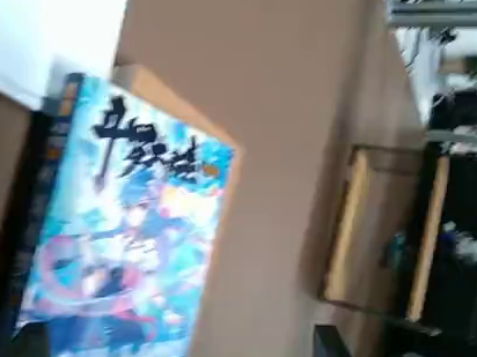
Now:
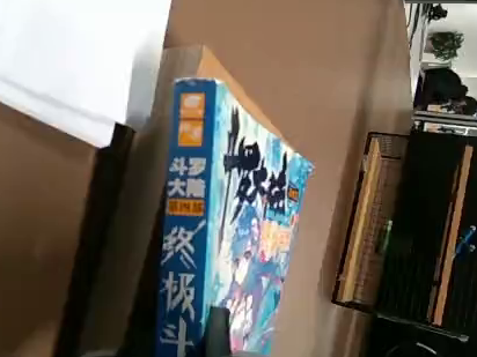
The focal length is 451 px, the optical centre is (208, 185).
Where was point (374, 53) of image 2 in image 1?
[353, 74]
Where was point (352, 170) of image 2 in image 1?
[333, 178]
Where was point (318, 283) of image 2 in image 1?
[296, 275]
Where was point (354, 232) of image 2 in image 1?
[340, 236]
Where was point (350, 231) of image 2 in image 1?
[336, 234]
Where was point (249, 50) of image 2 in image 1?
[194, 68]
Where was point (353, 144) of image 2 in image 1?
[333, 155]
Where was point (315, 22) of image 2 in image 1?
[268, 48]
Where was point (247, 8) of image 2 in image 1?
[190, 39]
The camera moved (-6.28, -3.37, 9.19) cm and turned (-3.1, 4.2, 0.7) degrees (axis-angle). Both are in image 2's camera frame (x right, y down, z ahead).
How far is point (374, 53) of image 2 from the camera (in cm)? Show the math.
Match in image 1: (353, 74)
Lens distortion: small
Corrected for the turn = (353, 74) rotated by (3.1, -4.2, -0.7) degrees = (318, 49)
Parallax in x = 318 − 374 = -56 px
Pixels from centre = 318 − 208 = 110 px
Depth = (focal length × move right − pixels from centre × move ahead) ÷ parallax = (451 × (-6.28) − 110 × 9.19) ÷ (-56) = (-2832.28 − 1010.9) ÷ (-56) = -3843.18 ÷ (-56) = 68.6 cm
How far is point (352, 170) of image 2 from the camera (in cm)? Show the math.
Match in image 1: (333, 178)
Lens distortion: small
Corrected for the turn = (333, 178) rotated by (3.1, -4.2, -0.7) degrees = (298, 153)
Parallax in x = 298 − 352 = -54 px
Pixels from centre = 298 − 208 = 90 px
Depth = (focal length × move right − pixels from centre × move ahead) ÷ parallax = (451 × (-6.28) − 90 × 9.19) ÷ (-54) = (-2832.28 − 827.1) ÷ (-54) = -3659.38 ÷ (-54) = 67.8 cm
